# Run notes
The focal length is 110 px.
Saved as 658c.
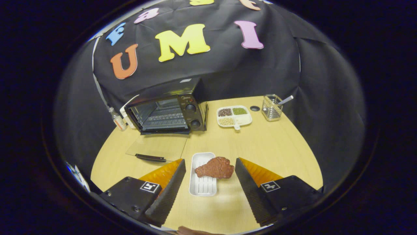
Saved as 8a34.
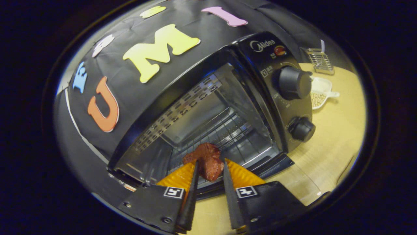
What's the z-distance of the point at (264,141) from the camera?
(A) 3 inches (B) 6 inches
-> (B) 6 inches
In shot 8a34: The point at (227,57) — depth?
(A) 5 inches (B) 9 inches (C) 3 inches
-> (C) 3 inches
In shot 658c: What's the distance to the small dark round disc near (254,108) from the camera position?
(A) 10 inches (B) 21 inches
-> (B) 21 inches
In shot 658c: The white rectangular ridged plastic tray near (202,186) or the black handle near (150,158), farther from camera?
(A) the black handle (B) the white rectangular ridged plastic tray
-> (A) the black handle
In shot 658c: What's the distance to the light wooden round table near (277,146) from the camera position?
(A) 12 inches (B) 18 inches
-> (A) 12 inches
